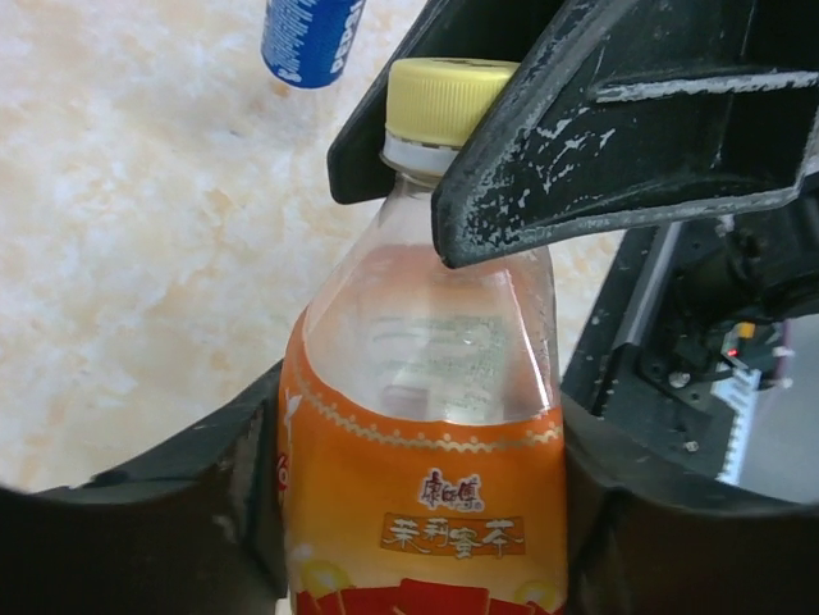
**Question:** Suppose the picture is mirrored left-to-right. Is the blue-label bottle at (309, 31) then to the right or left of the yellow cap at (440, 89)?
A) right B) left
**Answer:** A

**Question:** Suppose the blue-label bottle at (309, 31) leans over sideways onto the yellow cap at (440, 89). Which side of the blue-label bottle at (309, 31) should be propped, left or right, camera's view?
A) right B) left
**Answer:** A

